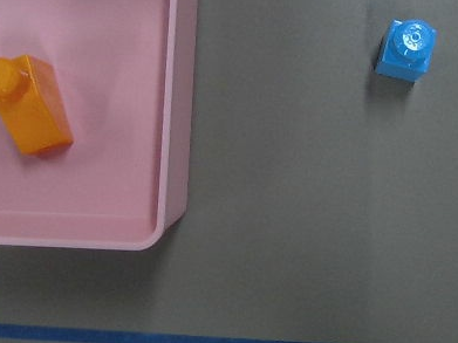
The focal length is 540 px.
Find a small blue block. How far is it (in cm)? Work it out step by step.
Position in the image: (407, 49)
Edges: (383, 43), (430, 54)
Span in the image = sqrt((430 - 383)^2 + (54 - 43)^2) = 48 px
Actual span ≈ 3.3 cm
Depth = focal length * actual span / span in the image = 540 * 3.3 / 48 = 37.1 cm
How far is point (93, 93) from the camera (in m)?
0.410
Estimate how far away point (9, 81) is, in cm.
35.3
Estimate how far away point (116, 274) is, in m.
0.392
